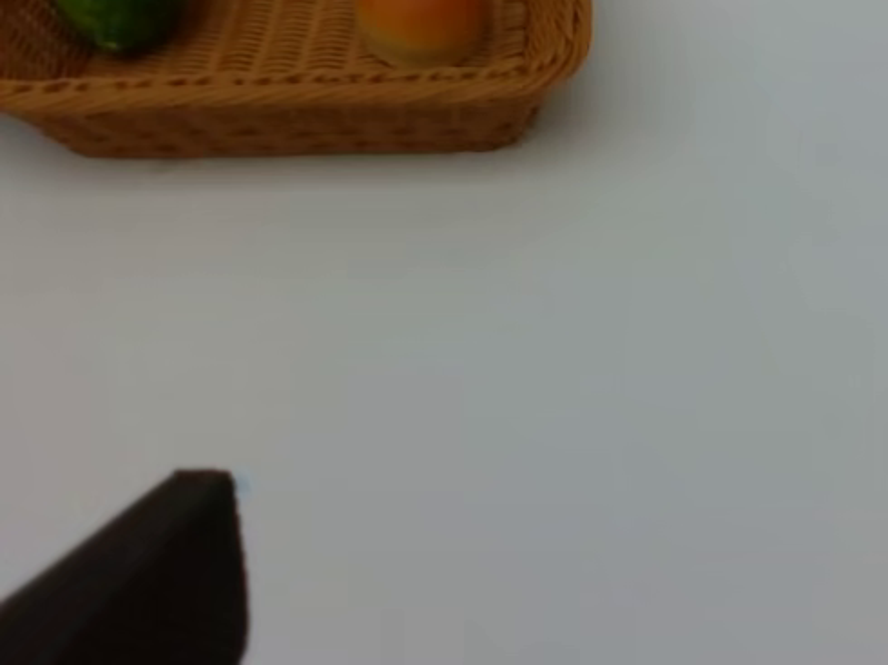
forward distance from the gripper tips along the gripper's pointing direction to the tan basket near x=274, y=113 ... 0.389 m.
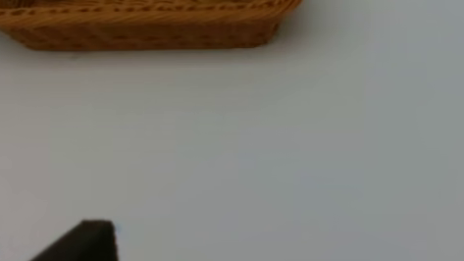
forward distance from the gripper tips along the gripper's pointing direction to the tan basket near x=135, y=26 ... 0.390 m.
